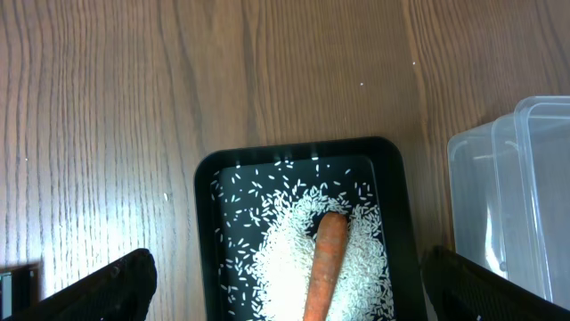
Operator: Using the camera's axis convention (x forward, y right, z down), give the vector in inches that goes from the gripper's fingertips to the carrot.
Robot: (6.7, 1.7, 1.0)
